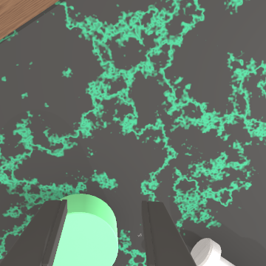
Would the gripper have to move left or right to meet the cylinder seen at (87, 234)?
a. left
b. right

a

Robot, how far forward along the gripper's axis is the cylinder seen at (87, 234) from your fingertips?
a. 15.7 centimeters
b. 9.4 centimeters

b

